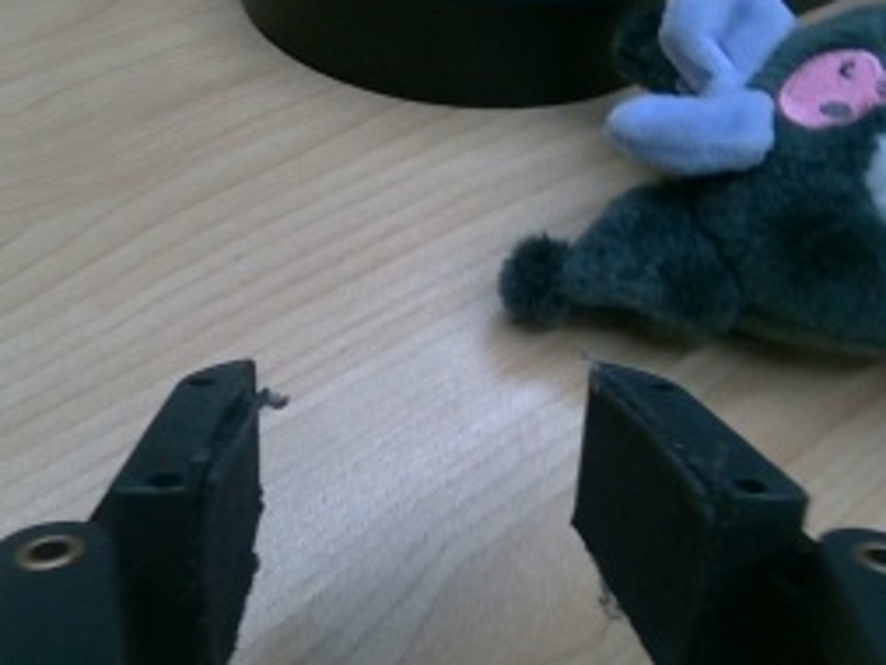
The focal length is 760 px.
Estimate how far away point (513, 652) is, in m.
0.119
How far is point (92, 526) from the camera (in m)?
0.070
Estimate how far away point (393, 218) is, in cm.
18.0
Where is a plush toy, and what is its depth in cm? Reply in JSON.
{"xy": [849, 138], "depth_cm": 13.1}
